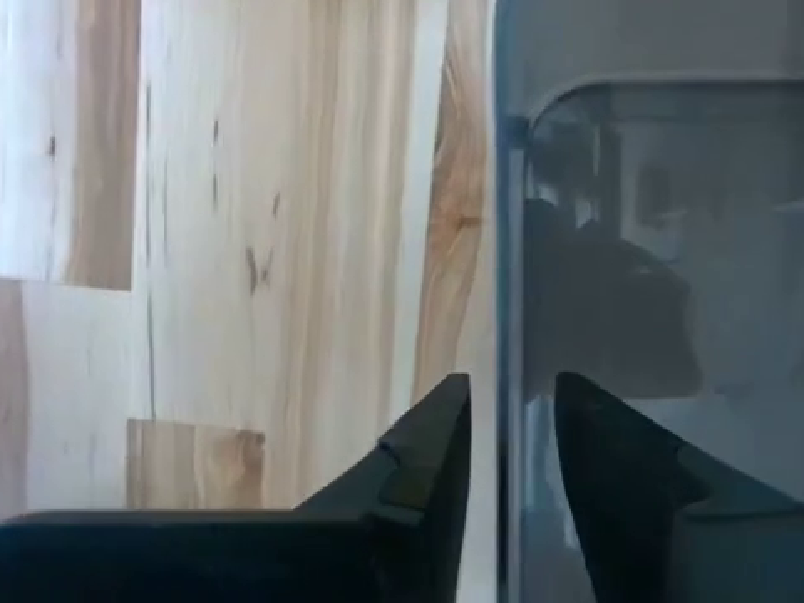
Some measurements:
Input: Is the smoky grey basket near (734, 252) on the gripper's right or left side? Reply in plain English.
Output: From the hand's current position, the smoky grey basket near (734, 252) is to the right.
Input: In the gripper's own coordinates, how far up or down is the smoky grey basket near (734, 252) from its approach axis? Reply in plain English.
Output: To line the gripper up with the smoky grey basket near (734, 252) in its own frame, it must move 0.015 meters up.
